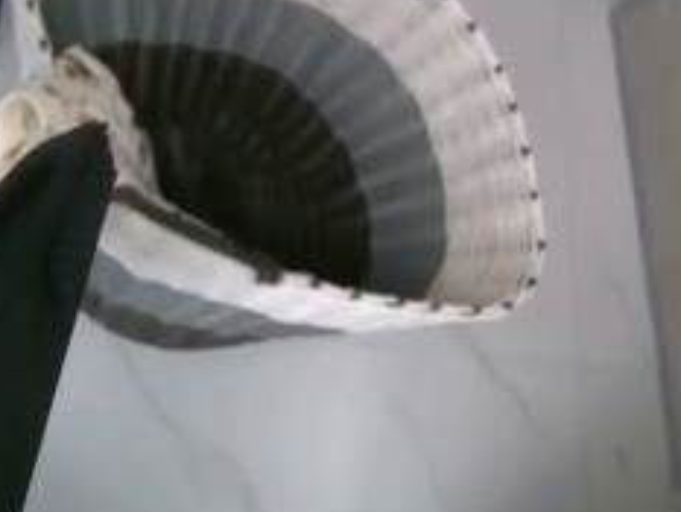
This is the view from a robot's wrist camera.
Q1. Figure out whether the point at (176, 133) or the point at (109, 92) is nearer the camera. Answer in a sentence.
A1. Between the point at (109, 92) and the point at (176, 133), the one closer to the camera is the point at (109, 92).

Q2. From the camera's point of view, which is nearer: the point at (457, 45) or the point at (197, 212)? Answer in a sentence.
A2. The point at (457, 45) and the point at (197, 212) differ in depth, and the closer of them is the point at (457, 45).

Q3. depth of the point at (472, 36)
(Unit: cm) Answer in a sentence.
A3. Looking through the camera, the point at (472, 36) is about 82 cm away.

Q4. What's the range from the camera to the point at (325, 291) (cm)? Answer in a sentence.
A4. The depth of the point at (325, 291) is 73 cm.

